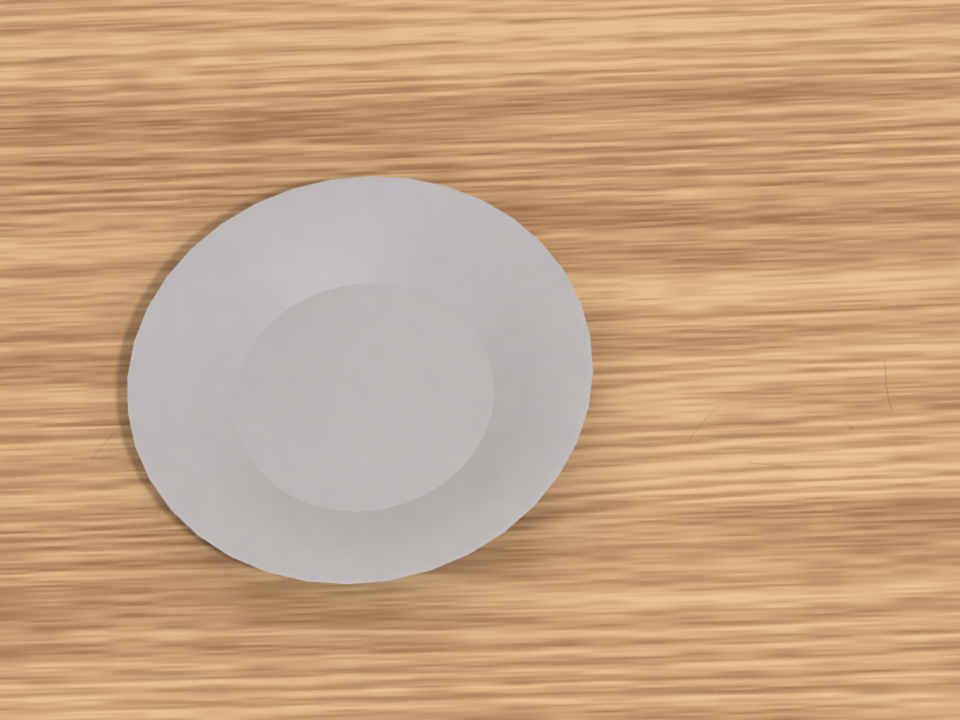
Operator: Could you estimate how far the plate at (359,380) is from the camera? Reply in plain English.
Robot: 1.4 metres.
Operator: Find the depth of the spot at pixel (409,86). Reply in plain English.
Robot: Around 1.4 metres.
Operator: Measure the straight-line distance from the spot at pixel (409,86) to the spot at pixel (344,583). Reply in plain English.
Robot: About 0.2 metres.
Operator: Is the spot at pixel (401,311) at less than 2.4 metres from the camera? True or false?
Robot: true
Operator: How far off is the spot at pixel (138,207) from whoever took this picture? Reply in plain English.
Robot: That's 1.4 metres.
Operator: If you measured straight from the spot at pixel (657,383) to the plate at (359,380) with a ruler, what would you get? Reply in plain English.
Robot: Straight line: 0.1 metres.
